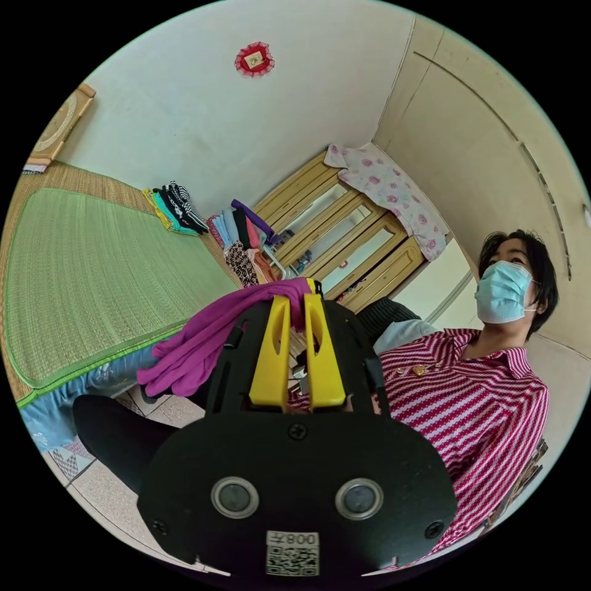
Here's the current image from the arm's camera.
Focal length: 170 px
(1) What depth does the camera see pixel [295, 233] at? No need to be exact.
Solution: 2.4m
(2) Is pixel [348, 148] nearer than 4m to the camera or not? Write 1 for yes and 0 for no.
Solution: 1
(3) How far from the camera would you say pixel [357, 197] is? No need to be exact.
Solution: 2.2m
(4) please estimate depth for pixel [343, 274]
No need to be exact.
Solution: 2.4m
(5) What is the distance between the camera and pixel [249, 186]? No need to be exact.
Solution: 2.0m
